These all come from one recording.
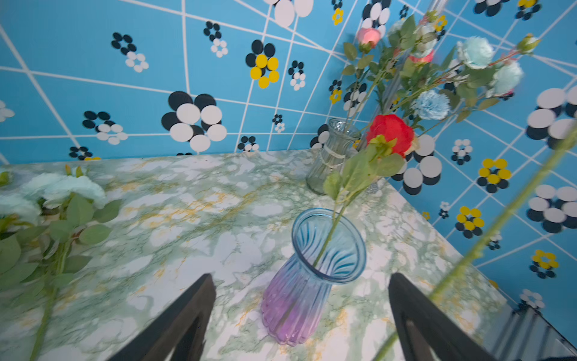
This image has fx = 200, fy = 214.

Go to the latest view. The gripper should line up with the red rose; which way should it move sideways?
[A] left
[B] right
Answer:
B
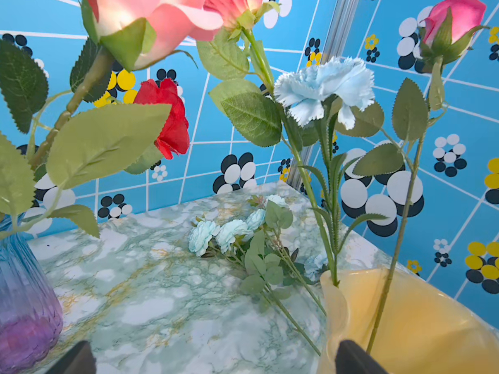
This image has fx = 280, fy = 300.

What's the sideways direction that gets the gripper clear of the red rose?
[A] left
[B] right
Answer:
B
